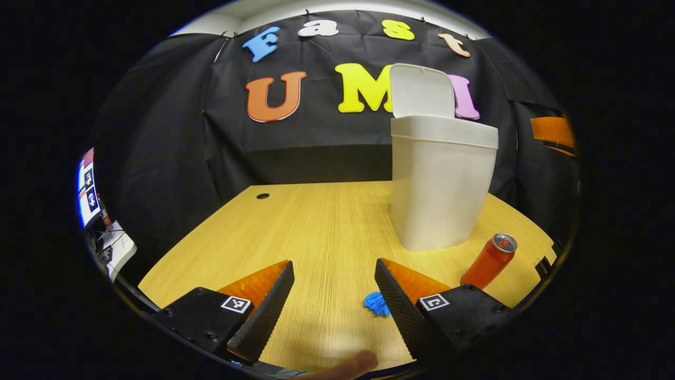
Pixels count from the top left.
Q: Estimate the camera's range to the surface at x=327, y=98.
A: It's about 62.1 centimeters away.
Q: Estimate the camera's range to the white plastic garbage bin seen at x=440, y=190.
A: It's about 22.2 centimeters away.
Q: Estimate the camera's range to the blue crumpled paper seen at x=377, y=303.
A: It's about 17.2 centimeters away.
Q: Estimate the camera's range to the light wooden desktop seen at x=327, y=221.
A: It's about 40.3 centimeters away.
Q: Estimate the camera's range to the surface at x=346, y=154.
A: It's about 69.4 centimeters away.
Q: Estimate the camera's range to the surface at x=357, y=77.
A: It's about 57.4 centimeters away.
